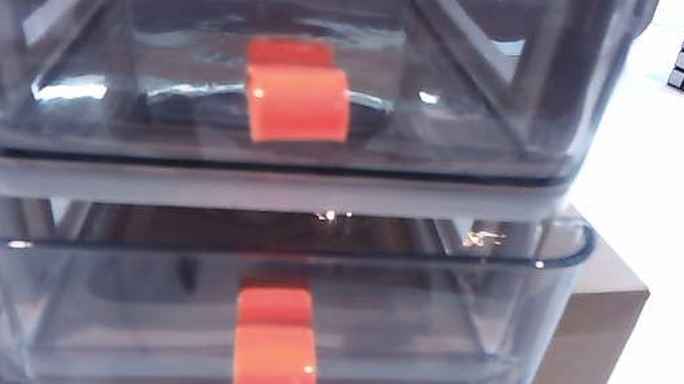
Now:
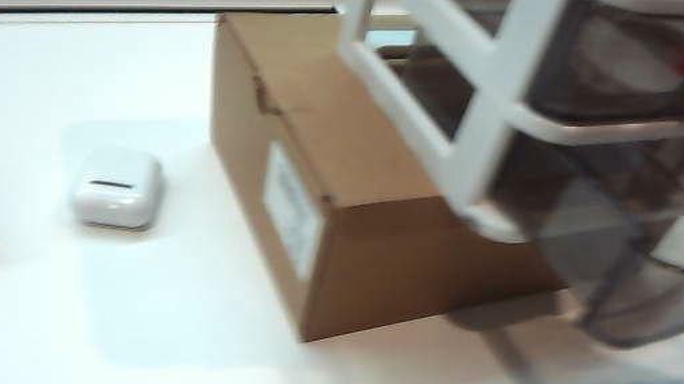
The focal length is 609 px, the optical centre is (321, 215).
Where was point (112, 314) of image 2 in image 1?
out of view
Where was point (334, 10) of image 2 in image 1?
hidden
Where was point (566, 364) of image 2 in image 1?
out of view
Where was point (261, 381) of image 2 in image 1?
out of view
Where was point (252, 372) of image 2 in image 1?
out of view
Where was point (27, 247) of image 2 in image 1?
out of view
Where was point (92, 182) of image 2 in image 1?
out of view
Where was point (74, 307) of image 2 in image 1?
out of view
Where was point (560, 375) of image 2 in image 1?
out of view
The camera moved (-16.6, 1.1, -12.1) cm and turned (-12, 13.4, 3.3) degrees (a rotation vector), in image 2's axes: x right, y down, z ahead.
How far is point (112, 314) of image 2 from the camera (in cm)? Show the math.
In image 1: out of view, so can't triangulate
Estimated depth: about 29.6 cm
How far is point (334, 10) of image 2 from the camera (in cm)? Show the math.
In image 1: hidden, so can't triangulate
Estimated depth: about 60.8 cm
